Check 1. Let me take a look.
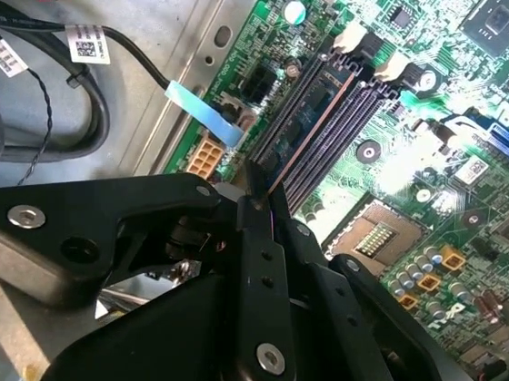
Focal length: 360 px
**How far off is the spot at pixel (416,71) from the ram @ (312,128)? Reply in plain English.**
About 4.6 cm, straight-line.

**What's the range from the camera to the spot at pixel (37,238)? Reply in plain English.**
The camera is 6.5 cm from the spot at pixel (37,238).

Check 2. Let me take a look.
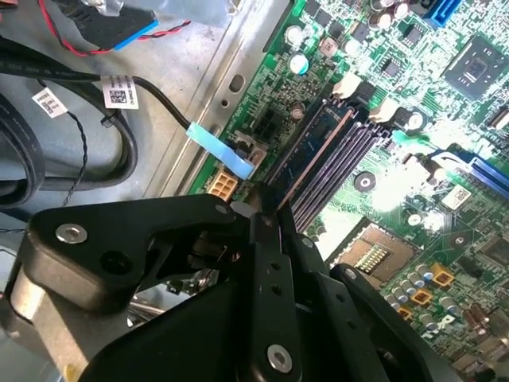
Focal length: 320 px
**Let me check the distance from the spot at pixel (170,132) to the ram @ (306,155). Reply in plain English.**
Looks like 7.6 cm.

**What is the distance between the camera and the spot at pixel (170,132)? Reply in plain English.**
Roughly 17.5 cm from the viewpoint.

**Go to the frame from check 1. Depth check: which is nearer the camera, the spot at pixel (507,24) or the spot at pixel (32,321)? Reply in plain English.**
Looks like the spot at pixel (32,321).

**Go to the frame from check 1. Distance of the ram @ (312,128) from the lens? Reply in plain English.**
About 16.2 cm from the camera.

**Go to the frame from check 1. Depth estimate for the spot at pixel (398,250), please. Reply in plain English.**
It's roughly 20.2 cm from the lens.

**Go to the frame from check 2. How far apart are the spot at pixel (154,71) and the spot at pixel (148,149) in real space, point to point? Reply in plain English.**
4.5 cm or so.

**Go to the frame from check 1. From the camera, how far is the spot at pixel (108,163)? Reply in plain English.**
I'd estimate 18.8 cm.

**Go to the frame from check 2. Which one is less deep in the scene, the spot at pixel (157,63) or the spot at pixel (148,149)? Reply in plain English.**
The closer one is the spot at pixel (157,63).

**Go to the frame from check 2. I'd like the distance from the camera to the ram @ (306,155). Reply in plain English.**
15.7 cm or so.

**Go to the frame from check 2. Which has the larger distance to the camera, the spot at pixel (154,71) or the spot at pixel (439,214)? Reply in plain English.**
The spot at pixel (439,214) is the more distant one.

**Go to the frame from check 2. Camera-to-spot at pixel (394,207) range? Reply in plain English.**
The spot at pixel (394,207) sits about 18.1 cm away.

